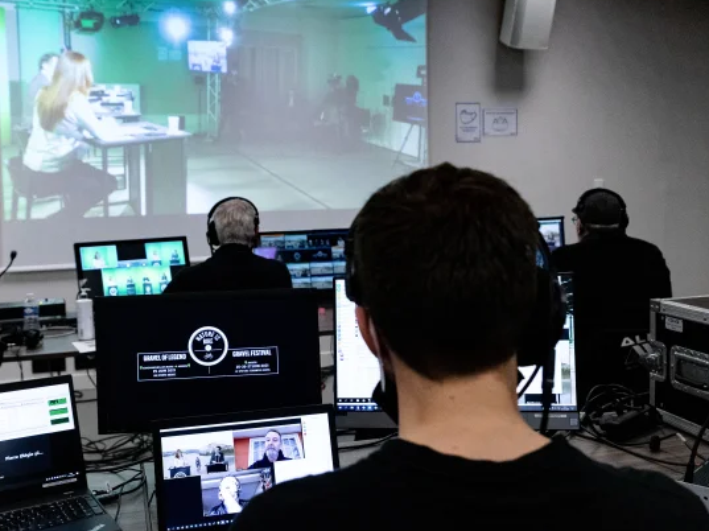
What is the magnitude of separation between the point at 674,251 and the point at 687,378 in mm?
4870

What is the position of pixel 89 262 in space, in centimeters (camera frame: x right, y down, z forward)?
(-123, -2, 399)

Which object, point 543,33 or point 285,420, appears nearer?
point 285,420

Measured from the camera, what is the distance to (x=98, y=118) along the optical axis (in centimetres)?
533

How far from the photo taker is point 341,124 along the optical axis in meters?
5.95

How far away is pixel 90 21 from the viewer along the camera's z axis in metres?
5.23

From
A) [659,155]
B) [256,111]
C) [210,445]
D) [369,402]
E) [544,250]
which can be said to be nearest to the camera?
[544,250]

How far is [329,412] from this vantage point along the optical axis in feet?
5.73

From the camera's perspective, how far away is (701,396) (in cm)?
222

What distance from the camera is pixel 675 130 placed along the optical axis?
22.2ft

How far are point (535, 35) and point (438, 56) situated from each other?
2.16 ft

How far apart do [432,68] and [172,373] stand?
178 inches

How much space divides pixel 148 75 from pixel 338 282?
3.71 m

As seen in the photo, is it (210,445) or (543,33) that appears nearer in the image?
(210,445)

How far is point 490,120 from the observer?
621cm

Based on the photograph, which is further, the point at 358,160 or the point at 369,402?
the point at 358,160

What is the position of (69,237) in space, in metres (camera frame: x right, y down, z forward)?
(-1.77, -0.18, 5.36)

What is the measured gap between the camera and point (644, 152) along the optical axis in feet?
22.0

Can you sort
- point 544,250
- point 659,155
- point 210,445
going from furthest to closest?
point 659,155, point 210,445, point 544,250

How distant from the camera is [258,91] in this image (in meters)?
5.67

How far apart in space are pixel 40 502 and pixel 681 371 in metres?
1.59

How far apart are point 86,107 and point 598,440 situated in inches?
159

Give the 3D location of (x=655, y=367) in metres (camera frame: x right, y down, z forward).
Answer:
(0.80, 0.27, 2.36)
